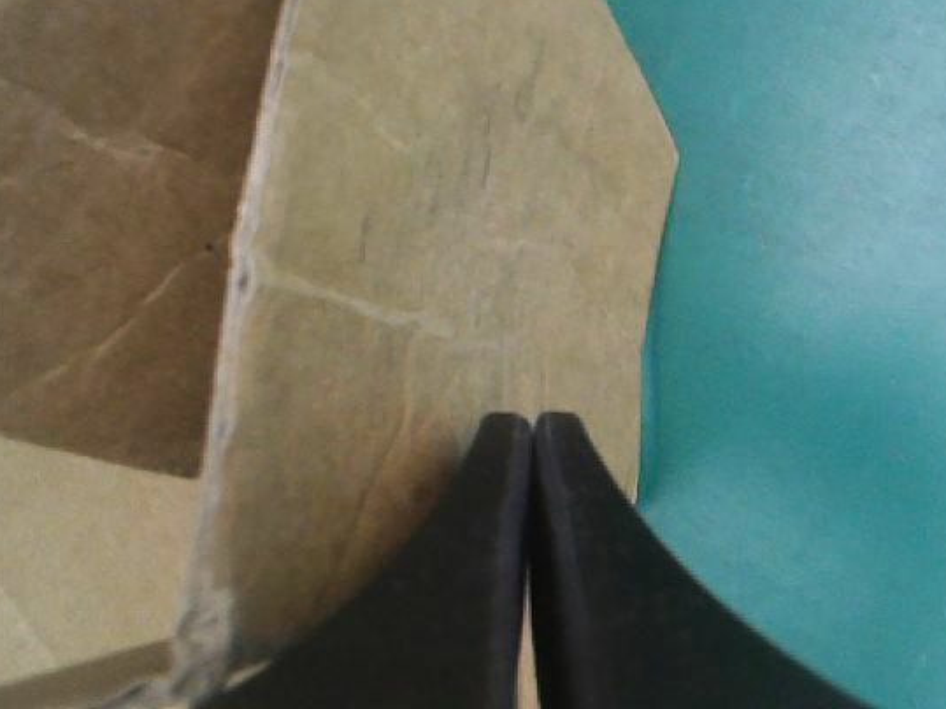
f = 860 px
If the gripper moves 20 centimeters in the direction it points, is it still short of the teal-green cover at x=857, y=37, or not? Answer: No.
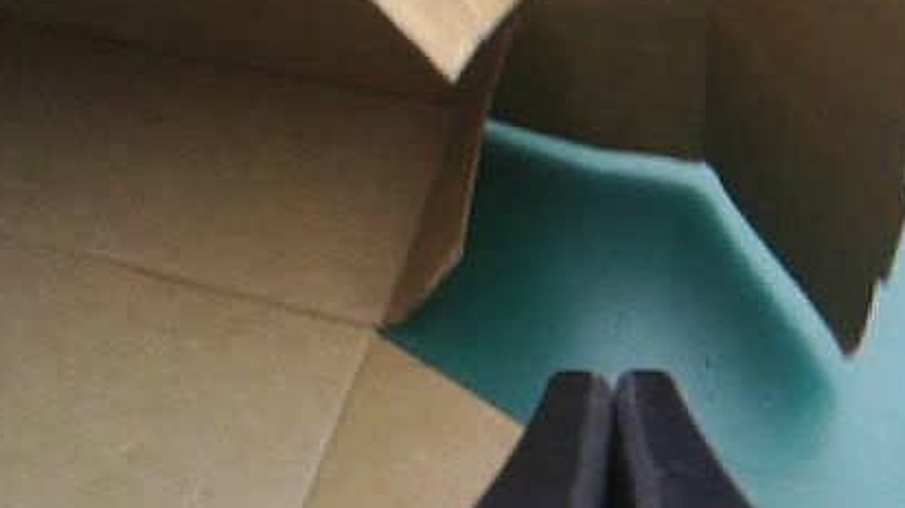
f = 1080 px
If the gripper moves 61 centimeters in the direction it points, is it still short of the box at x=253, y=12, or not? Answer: No.
